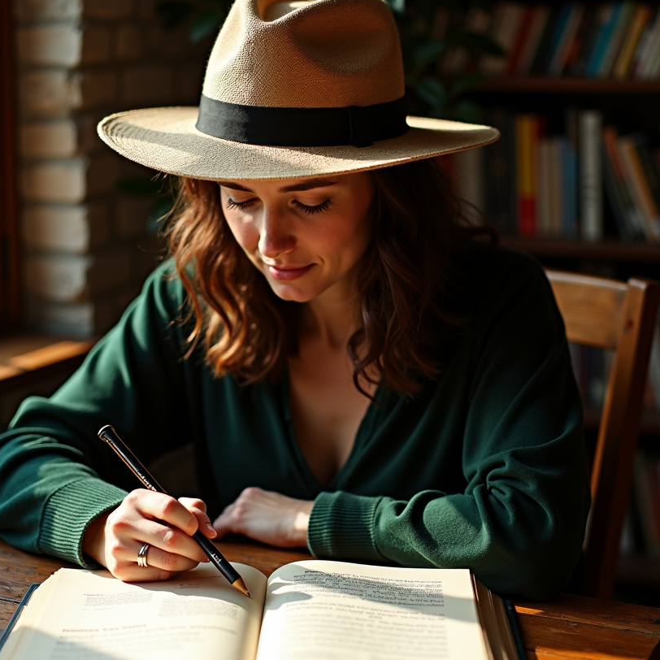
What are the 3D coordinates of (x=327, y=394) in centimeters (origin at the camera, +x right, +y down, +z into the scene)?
(0, 10, 150)

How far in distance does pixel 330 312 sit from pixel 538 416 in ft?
1.37

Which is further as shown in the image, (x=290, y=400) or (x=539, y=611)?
(x=290, y=400)

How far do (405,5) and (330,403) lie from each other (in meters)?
1.29

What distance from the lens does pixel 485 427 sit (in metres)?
1.29

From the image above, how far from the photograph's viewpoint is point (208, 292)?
4.83ft

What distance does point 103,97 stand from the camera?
2.00 meters

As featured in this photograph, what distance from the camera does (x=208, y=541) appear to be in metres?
1.06

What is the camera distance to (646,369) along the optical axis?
1530 millimetres

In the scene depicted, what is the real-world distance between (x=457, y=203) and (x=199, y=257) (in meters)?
0.42

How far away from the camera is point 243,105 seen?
1.22 metres

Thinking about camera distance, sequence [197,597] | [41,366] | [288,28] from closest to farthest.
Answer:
[197,597] → [288,28] → [41,366]

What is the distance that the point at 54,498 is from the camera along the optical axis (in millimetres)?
1206

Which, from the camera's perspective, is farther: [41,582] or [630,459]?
[630,459]

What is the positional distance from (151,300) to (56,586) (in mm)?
601

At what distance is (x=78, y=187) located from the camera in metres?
1.97

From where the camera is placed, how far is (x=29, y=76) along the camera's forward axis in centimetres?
195

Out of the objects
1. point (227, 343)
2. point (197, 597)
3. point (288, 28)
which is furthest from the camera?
point (227, 343)

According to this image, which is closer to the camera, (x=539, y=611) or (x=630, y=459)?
(x=539, y=611)

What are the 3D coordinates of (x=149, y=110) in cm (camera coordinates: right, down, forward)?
(-29, -36, 153)

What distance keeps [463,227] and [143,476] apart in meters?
0.68

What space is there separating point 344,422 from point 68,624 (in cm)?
62

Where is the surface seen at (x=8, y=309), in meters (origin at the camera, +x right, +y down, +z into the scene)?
(-0.70, -0.05, 2.04)
